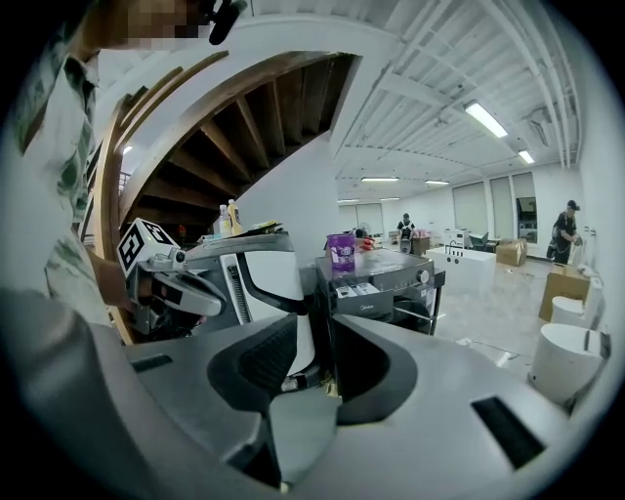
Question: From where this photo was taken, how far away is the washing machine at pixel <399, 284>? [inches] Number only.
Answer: 25.5

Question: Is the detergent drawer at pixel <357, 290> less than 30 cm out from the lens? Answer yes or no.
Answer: no

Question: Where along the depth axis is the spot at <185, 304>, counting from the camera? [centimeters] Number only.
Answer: 13.9

